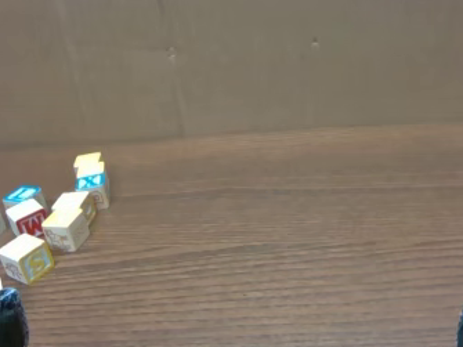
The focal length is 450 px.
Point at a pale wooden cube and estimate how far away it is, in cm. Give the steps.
Pixel: (26, 256)
Edges: (17, 238), (36, 278)
Apparent span = sqrt((36 - 17)^2 + (278 - 238)^2) = 44 px
Physical span ≈ 4.0 cm
Distance = focal length * physical span / apparent span = 450 * 4.0 / 44 = 40.9 cm
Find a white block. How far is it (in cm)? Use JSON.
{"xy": [26, 214], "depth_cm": 44.6}
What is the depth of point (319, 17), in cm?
56.1
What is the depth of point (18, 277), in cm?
39.7
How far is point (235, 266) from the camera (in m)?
0.385
